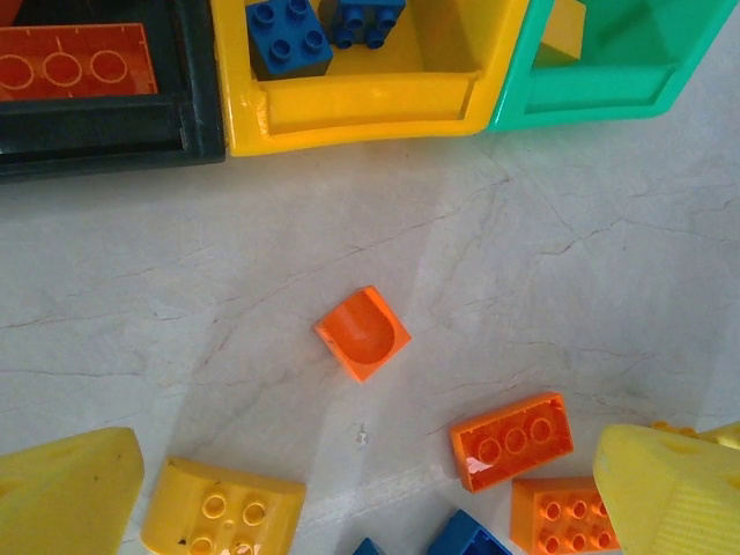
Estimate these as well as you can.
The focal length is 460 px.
Suppose a pointer is wrongly resting on the orange brick at (512, 439) instead of the small orange lego at (363, 333). To fix it, should it slide right or left in the picture?
A: right
B: left
Answer: B
Sorting the image centre and the yellow brick at (226, 509) by x descending, which comes first, the object or the centre?
A: the centre
B: the object
Answer: A
If this image were projected onto a thin translucent screen, which side of the yellow brick at (226, 509) would the blue brick at (463, 538) seem to be on, right or left, to someone standing behind the screen?
A: right
B: left
Answer: B
Which way, left or right, should you tell someone standing in front of the camera and facing it to turn so the orange brick at (512, 439) is straight ahead?
A: left
B: right
Answer: A
Sweeping upward from the bottom border of the picture, would the blue brick at (463, 538) be reached before the small orange lego at (363, 333)?
A: yes
B: no
Answer: A
Rejecting the object shown lower in the frame, which of the blue brick at (463, 538) or the orange brick at (512, 439) would be chosen?
A: the blue brick
B: the orange brick
Answer: B
